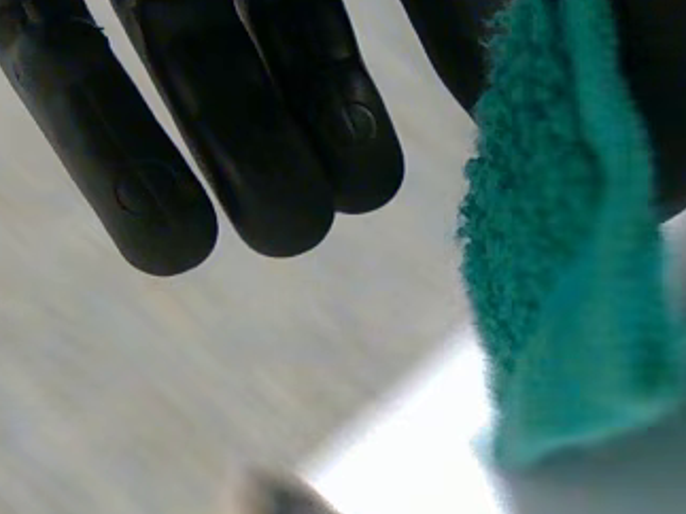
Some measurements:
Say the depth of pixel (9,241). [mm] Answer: 516 mm
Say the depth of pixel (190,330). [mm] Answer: 550 mm
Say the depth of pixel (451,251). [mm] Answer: 574 mm
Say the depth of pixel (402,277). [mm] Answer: 569 mm
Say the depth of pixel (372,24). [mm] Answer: 553 mm
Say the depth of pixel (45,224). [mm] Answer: 521 mm
